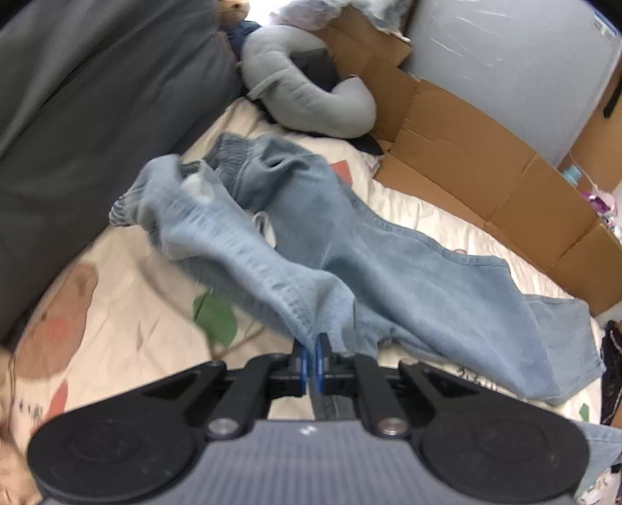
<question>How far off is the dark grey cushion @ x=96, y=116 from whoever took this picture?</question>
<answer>about 23.6 cm</answer>
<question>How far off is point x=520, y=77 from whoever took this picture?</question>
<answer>about 40.3 cm</answer>
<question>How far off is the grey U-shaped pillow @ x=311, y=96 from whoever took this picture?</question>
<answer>about 37.5 cm</answer>
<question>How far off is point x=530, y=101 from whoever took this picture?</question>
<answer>about 42.7 cm</answer>
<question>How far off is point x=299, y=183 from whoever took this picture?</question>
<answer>about 34.7 cm</answer>
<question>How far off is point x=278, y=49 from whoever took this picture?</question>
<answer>about 35.6 cm</answer>
